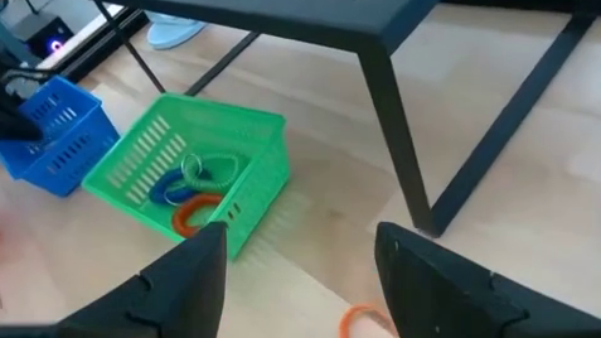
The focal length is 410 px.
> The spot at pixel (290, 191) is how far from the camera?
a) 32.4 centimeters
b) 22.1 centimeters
a
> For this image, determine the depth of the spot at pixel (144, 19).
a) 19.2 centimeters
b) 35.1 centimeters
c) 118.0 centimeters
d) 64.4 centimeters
d
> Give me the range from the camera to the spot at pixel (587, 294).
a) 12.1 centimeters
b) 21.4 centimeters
b
